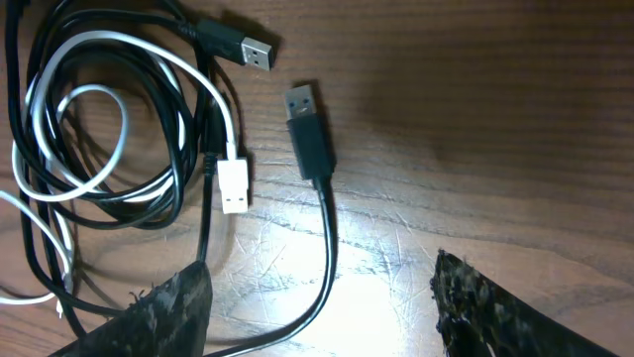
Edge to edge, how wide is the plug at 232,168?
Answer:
Something like 14 millimeters.
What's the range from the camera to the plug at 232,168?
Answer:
The depth is 150 millimeters.
